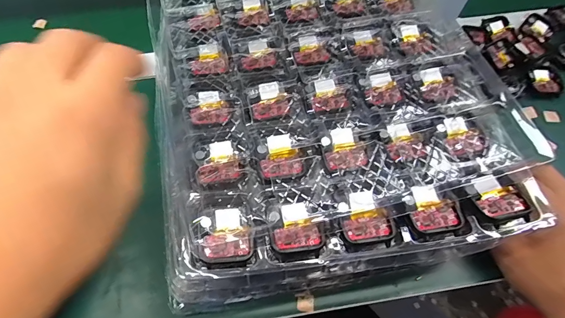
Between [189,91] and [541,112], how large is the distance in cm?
41.0

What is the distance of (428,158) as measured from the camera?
258mm

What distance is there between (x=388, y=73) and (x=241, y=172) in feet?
0.515

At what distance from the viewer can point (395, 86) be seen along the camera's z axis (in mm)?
298

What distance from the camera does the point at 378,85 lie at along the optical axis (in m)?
0.298

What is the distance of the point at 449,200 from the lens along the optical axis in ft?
0.817

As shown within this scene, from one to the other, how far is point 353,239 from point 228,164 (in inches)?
4.04

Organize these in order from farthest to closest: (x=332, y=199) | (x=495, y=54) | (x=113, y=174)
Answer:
(x=495, y=54) > (x=332, y=199) > (x=113, y=174)

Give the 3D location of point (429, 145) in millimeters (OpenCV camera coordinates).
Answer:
(112, -10, 266)

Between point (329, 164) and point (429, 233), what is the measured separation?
8.3cm

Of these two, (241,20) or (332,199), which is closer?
(332,199)

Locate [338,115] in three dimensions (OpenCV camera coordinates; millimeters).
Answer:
(43, -34, 269)

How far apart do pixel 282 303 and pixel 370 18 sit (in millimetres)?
274

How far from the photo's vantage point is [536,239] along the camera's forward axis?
0.980 ft

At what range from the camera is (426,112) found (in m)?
0.279

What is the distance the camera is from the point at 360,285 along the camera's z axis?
12.37 inches

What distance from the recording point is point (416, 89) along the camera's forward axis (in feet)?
0.950

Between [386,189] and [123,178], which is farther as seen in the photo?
[386,189]

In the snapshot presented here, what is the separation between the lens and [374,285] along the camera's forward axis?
1.039 ft

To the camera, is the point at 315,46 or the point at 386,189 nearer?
the point at 386,189

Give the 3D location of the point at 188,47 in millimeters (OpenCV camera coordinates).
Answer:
(-83, -98, 296)

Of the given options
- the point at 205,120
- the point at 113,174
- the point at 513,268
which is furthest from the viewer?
the point at 513,268

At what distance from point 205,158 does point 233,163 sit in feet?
0.072
